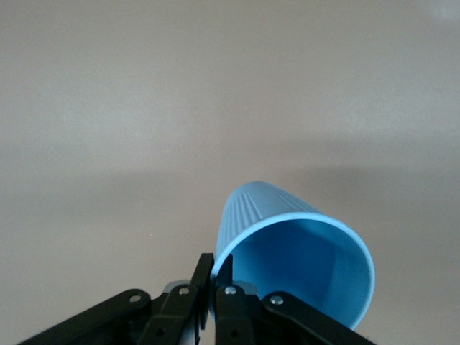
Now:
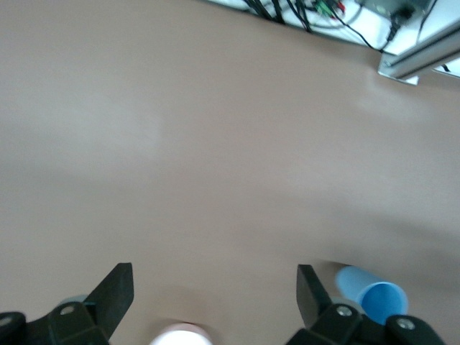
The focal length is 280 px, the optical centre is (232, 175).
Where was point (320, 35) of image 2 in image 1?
out of view
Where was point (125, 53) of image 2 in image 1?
[163, 34]
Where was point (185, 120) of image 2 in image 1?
[246, 91]
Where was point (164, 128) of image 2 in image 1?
[226, 106]
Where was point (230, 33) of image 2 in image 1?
out of view
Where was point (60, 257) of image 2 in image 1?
[155, 266]
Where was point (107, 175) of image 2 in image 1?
[179, 172]
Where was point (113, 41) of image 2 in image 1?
[147, 23]
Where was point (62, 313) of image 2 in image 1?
on the gripper
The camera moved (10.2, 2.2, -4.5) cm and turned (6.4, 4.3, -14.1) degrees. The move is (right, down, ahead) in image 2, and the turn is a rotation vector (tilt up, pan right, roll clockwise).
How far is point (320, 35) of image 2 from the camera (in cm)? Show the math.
Same point in image 1: out of view, so can't triangulate
Depth by eye ≈ 51.7 cm
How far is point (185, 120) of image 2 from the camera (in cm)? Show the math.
Same point in image 1: (246, 91)
Lens distortion: small
Without the rotation = (246, 91) rotated by (-6.4, -4.3, 14.1) degrees = (241, 127)
Parallax in x = 241 - 185 = 56 px
Pixels from centre = 241 - 232 = 9 px
Depth = (focal length × move right - pixels from centre × move ahead) / parallax = (280 × 10.2 - 9 × (-4.5)) / 56 = (2856 - (-40.5)) / 56 = 2896.5 / 56 = 51.7 cm
